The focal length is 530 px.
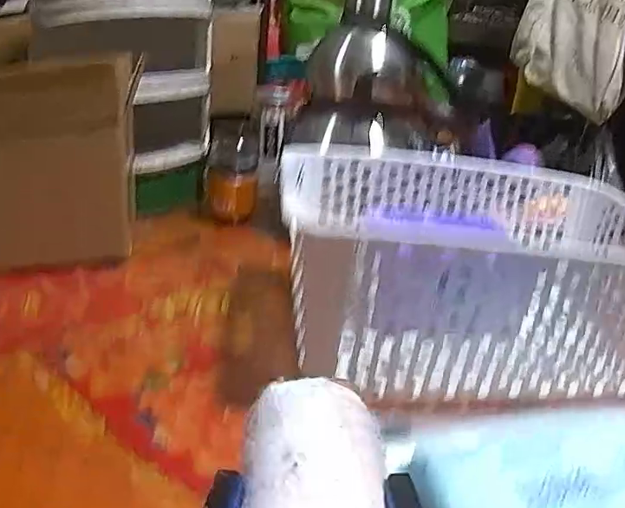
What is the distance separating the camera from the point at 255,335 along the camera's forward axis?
15.64 inches

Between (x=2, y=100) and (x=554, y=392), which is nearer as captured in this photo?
(x=554, y=392)

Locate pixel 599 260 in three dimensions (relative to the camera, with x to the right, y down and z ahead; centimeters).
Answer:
(16.0, -0.2, 26.9)

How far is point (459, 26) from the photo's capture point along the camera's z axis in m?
1.246

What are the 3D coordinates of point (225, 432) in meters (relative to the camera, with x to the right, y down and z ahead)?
(-0.051, 0.102, 0.294)

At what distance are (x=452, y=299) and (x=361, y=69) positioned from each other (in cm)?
30.8

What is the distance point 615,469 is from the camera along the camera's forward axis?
20.5 cm

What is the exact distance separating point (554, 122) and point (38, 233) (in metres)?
1.067

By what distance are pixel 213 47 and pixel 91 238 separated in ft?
2.082

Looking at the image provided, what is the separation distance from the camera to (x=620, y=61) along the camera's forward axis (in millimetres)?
809

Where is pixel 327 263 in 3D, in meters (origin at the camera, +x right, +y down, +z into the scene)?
(0.007, 0.005, 0.273)

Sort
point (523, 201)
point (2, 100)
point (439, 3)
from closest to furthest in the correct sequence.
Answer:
1. point (2, 100)
2. point (523, 201)
3. point (439, 3)

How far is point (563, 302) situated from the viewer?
0.283 m

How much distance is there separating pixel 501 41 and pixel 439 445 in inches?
48.16

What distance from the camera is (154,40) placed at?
57.0cm

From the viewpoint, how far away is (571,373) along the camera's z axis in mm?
313

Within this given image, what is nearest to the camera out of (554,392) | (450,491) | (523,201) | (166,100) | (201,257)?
(450,491)

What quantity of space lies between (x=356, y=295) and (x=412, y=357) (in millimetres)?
54

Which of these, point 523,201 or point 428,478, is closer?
point 428,478

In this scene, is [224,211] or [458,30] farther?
[458,30]

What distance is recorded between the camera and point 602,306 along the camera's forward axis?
287 mm

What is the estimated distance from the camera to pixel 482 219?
0.449m

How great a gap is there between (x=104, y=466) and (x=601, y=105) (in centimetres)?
96.8
